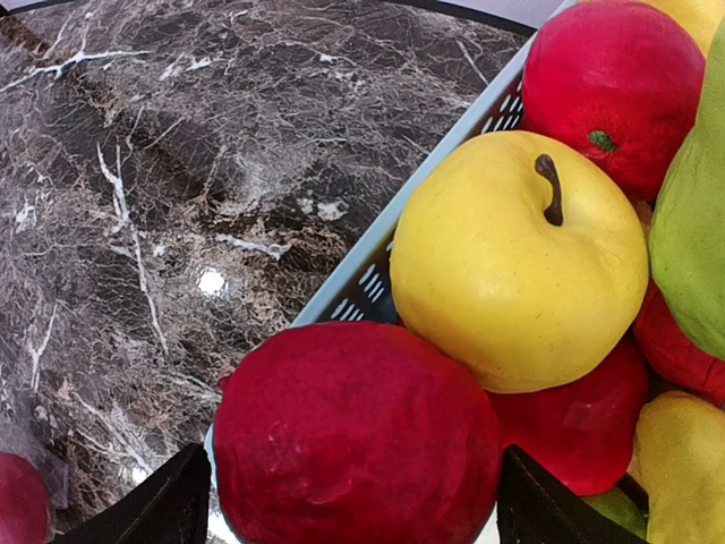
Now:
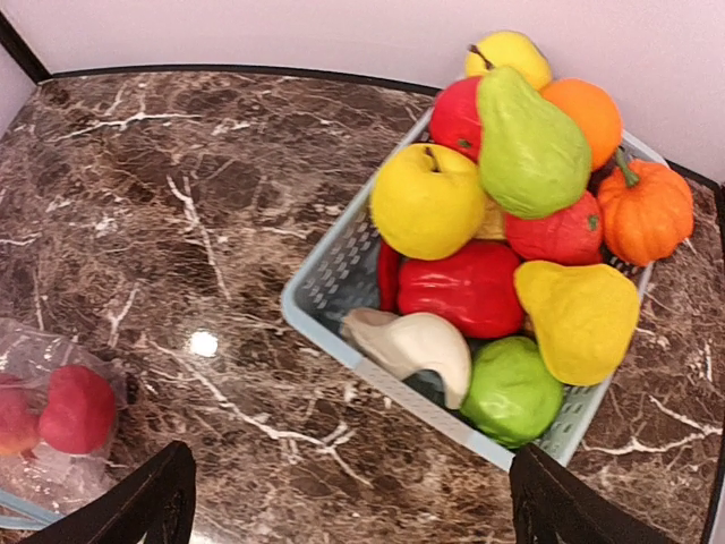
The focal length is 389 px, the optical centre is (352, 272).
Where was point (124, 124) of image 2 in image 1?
[60, 69]
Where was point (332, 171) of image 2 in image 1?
[331, 141]
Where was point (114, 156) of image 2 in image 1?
[43, 116]
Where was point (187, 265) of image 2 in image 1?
[112, 288]
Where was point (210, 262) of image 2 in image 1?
[141, 286]
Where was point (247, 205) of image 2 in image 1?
[195, 195]
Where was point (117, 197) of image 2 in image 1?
[39, 175]
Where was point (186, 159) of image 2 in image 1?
[121, 117]
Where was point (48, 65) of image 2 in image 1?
[2, 1]
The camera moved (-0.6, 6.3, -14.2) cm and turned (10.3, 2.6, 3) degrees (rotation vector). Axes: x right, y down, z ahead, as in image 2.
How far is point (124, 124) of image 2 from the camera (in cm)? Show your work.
Same point in image 1: (60, 69)
Lens distortion: too large to triangulate
Estimated depth ≈ 42.7 cm
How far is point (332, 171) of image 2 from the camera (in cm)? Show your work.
Same point in image 1: (331, 141)
Lens distortion: small
Corrected for the turn = (331, 141) rotated by (-10.3, -2.6, -3) degrees = (310, 216)
Shift in y = 216 − 171 = 45 px
Pixels from centre = 216 − 272 = -56 px
Depth = (focal length × move down − pixels from centre × move ahead) / shift = (389 × 6.3 − (-56) × (-14.2)) / 45 = (2450.7 − 795.2) / 45 = 1655.5 / 45 = 36.8 cm
